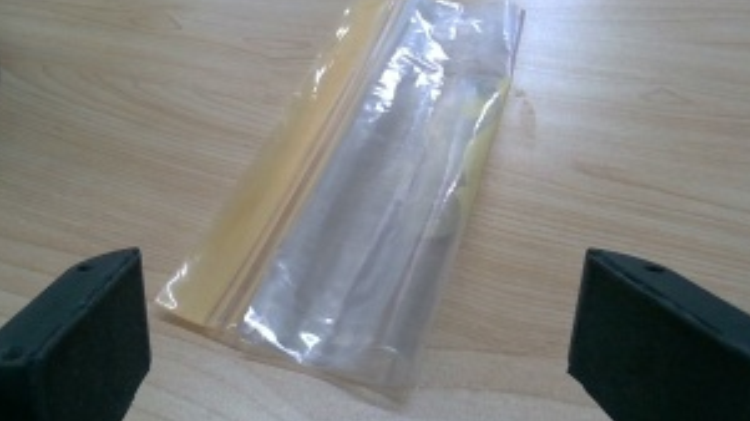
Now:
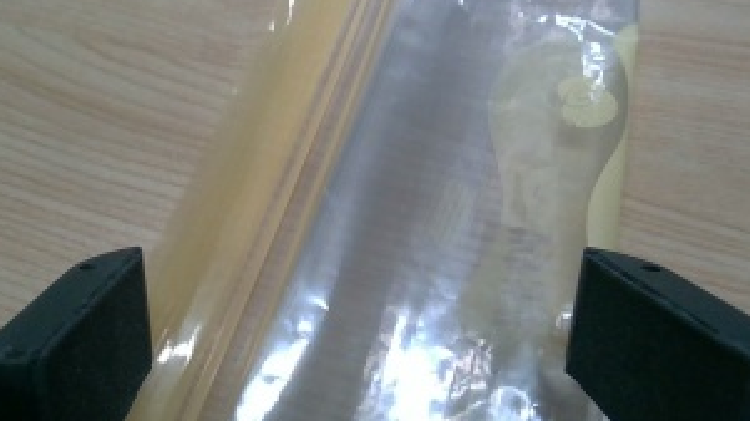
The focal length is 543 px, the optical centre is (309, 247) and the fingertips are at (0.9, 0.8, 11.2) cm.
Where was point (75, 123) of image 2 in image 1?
[195, 131]
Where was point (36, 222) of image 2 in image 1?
[173, 176]
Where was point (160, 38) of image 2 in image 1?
[241, 92]
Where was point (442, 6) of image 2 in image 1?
[399, 76]
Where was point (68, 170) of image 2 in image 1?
[190, 152]
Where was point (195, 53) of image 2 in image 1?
[260, 99]
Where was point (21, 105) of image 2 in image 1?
[164, 123]
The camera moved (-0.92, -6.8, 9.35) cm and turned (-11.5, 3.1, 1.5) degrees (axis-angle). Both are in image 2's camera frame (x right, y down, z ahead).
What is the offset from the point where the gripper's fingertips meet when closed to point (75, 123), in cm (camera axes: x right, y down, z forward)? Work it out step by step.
Same point in image 1: (195, 131)
Lens distortion: small
With the camera's turn undone = (195, 131) rotated by (11.5, -3.1, -1.5) degrees = (150, 11)
Disparity in y = 11 - 123 = -112 px
Pixels from centre = 11 - 247 = -236 px
Depth = (focal length * move down - pixels from centre * move ahead) / disparity = (543 * (-6.8) - (-236) * 9.35) / (-112) = (-3692.4 - (-2206.6)) / (-112) = -1485.8 / (-112) = 13.3 cm
Right of the camera = (x - centre x) * depth / focal length = (75 - 309) * 13.3 / 543 = -5.7 cm
Down from the camera = (y - centre y) * depth / focal length = (123 - 247) * 13.3 / 543 = -3.0 cm
Offset = (right, down, depth) - fingertips = (-5.7, -3.0, 13.3) - (0.9, 0.8, 11.2) = (-6.6, -3.8, 2.1) cm
Is that point where the fingertips would close? no
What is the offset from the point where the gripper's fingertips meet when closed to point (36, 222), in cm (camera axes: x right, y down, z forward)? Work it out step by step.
Same point in image 1: (173, 176)
Lens distortion: small
With the camera's turn undone = (173, 176) rotated by (11.5, -3.1, -1.5) degrees = (130, 63)
Disparity in y = 63 - 222 = -159 px
Pixels from centre = 63 - 247 = -184 px
Depth = (focal length * move down - pixels from centre * move ahead) / disparity = (543 * (-6.8) - (-184) * 9.35) / (-159) = (-3692.4 - (-1720.4)) / (-159) = -1972 / (-159) = 12.4 cm
Right of the camera = (x - centre x) * depth / focal length = (36 - 309) * 12.4 / 543 = -6.2 cm
Down from the camera = (y - centre y) * depth / focal length = (222 - 247) * 12.4 / 543 = -0.6 cm
Offset = (right, down, depth) - fingertips = (-6.2, -0.6, 12.4) - (0.9, 0.8, 11.2) = (-7.1, -1.4, 1.2) cm
Is that point where the fingertips would close? no
